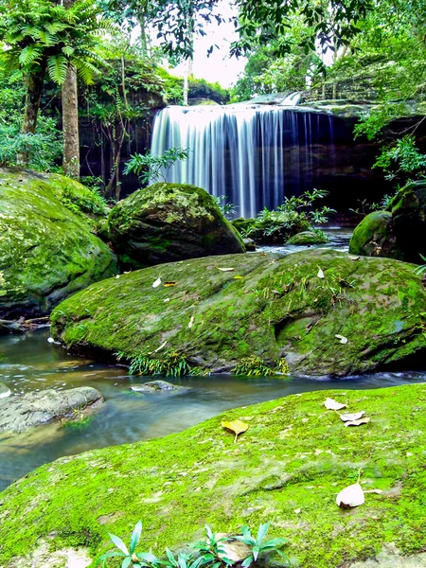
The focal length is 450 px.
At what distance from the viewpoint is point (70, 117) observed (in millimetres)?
11430

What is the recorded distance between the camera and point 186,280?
5004mm

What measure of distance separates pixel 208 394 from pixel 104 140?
50.2ft

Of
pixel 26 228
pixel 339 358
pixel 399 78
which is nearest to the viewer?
pixel 339 358

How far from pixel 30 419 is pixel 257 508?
2153 millimetres

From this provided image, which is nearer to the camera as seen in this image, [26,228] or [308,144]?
[26,228]

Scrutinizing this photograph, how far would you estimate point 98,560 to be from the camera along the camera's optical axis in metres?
1.18

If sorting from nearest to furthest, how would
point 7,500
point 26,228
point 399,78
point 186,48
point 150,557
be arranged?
1. point 150,557
2. point 7,500
3. point 186,48
4. point 26,228
5. point 399,78

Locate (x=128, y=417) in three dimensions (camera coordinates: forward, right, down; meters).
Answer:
(3.16, -0.59, 0.93)

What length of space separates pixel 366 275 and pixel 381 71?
25.8 ft

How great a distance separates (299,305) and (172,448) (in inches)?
102

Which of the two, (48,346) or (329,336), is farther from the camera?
(48,346)

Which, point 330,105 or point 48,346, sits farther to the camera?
point 330,105

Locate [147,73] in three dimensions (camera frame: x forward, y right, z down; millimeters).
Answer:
(16984, -2476, -7928)

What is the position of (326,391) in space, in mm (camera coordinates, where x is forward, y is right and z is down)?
(2113, 530, 503)

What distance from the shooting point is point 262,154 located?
16859 millimetres

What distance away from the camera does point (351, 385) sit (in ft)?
11.5

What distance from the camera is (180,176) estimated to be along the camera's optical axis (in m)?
16.6

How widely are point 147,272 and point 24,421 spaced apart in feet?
9.37

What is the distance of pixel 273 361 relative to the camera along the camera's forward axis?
12.7ft

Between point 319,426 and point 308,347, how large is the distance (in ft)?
7.17

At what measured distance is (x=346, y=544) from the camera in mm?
1087

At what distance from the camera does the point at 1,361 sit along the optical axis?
4.62 metres
